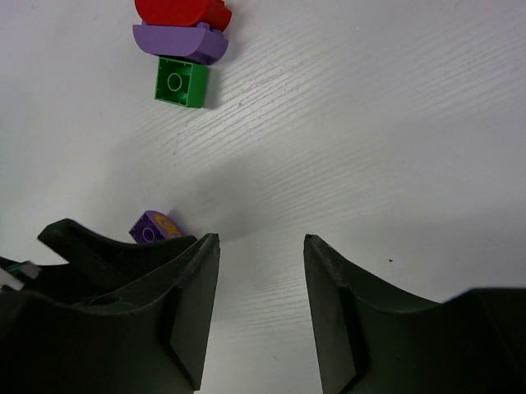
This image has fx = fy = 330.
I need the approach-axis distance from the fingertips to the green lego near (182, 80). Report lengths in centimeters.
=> 13.8 centimeters
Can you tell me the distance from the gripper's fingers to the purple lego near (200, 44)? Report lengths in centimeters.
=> 14.4 centimeters
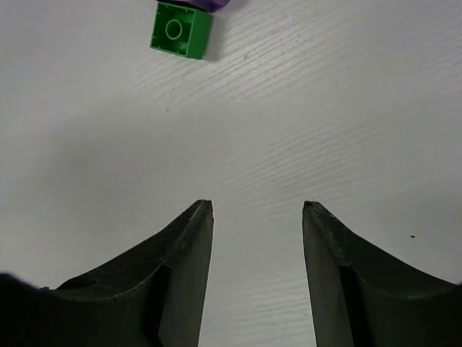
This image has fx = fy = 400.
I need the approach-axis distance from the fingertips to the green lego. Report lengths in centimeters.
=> 15.1 centimeters
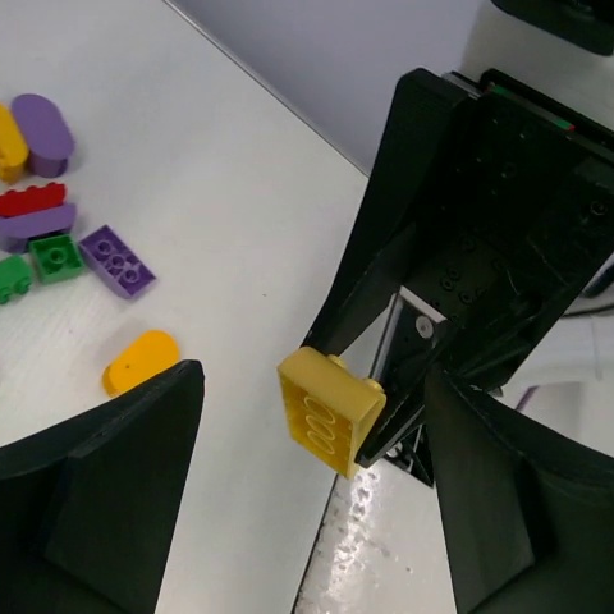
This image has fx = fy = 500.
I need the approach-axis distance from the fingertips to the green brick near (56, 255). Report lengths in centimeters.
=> 21.4 centimeters
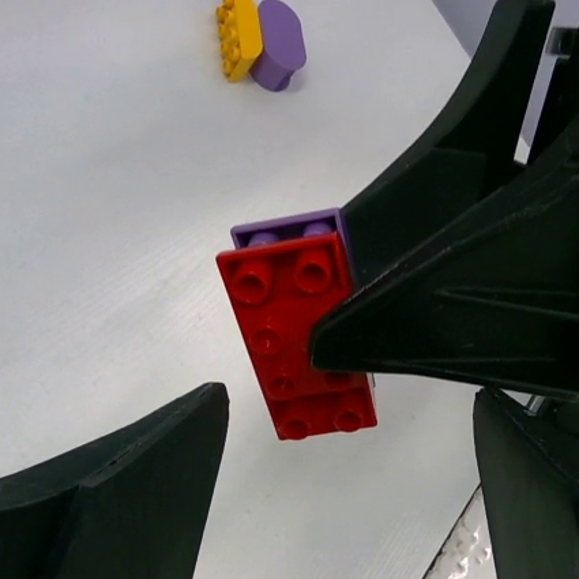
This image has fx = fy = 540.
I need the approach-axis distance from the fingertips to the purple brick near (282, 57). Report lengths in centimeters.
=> 35.2 centimeters
